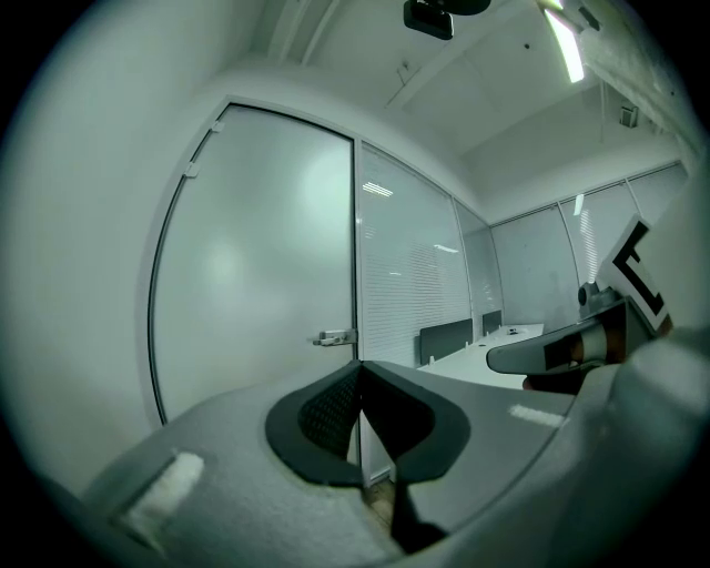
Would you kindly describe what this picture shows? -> A fisheye view past a gripper with dark jaws shows a closed frosted door in a white room, with glass partitions, blinds and a white desk with dark dividers to the right.
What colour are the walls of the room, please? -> White
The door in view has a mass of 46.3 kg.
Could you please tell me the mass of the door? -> 46.3 kg
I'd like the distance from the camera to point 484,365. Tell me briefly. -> The range from the camera to point 484,365 is 29.3 inches.
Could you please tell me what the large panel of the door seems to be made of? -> Frosted glass
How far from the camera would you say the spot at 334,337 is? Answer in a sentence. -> Along the camera's viewing axis, the spot at 334,337 is 27.3 inches out.
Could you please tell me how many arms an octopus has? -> Eight
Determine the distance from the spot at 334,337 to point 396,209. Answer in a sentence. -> distance from the spot at 334,337 to point 396,209 is roughly 34.5 inches
